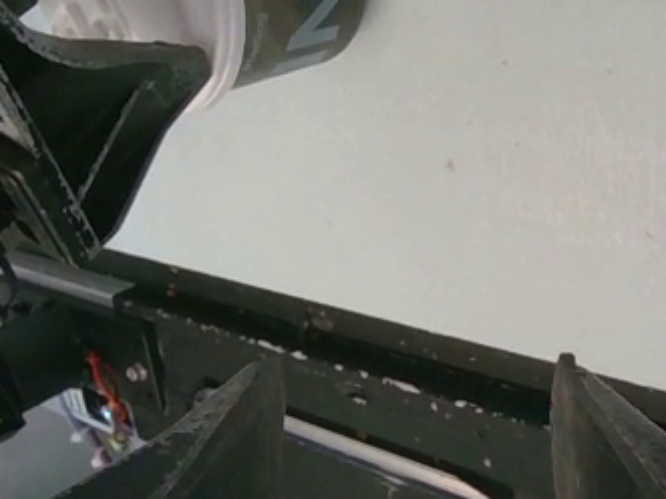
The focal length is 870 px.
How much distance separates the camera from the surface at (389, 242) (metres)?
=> approx. 0.427 metres
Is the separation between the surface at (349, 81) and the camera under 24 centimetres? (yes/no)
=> no
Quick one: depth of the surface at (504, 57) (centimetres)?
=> approx. 34.8 centimetres
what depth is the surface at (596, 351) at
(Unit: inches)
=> approx. 14.4 inches
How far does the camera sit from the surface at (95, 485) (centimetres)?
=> approx. 9.4 centimetres
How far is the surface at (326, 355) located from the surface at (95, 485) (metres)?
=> approx. 0.401 metres
